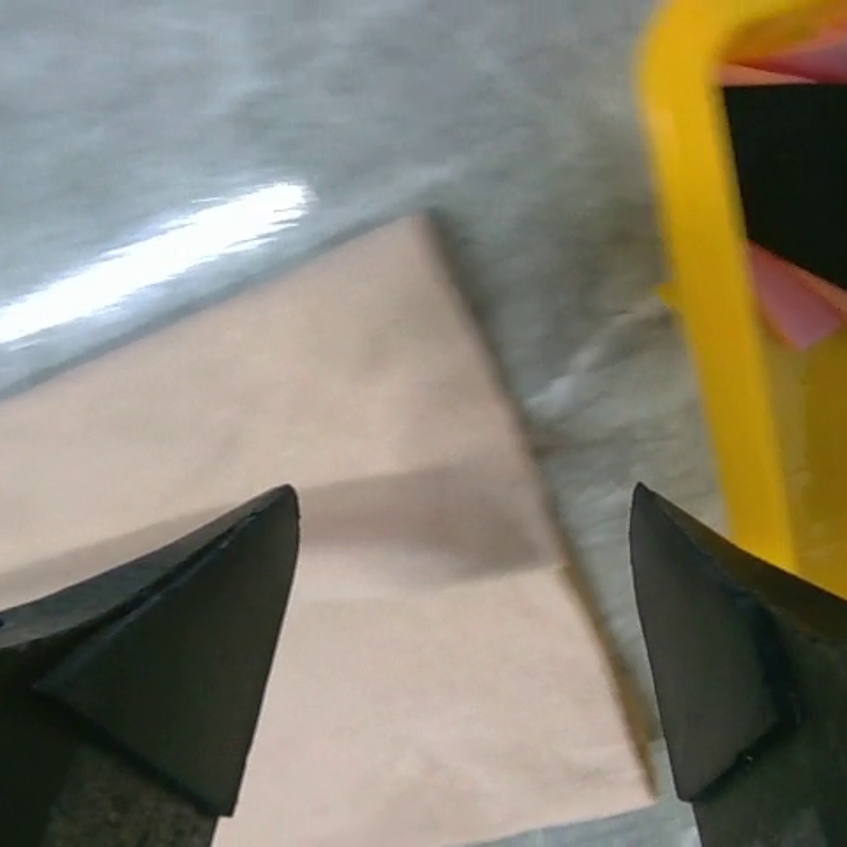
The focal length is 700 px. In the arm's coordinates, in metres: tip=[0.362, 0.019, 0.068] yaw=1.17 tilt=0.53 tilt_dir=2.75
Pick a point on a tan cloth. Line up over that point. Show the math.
Tan cloth: pixel (442, 710)
Going straight down, the gripper lands at: (470, 413)
Gap right in the image ≈ -0.011 m
Gap up in the image ≈ -0.112 m
Image right, in the arm's axes = (cos(yaw), sin(yaw)) = (cos(1.17), sin(1.17)) = (0.390, 0.921)
Image up, in the arm's axes = (-sin(yaw), cos(yaw)) = (-0.921, 0.390)
Move = gap right * image right + gap up * image up = -0.011 * (0.390, 0.921) + (-0.112) * (-0.921, 0.390) = (0.099, -0.054) m
Goal = tip + move = (0.362, 0.019) + (0.099, -0.054) = (0.461, -0.035) m
Length of the move = sqrt(0.099^2 + (-0.054)^2) = 0.113 m
Lined up before moving (within 0.02 m)? 0.113 >= 0.02, so no
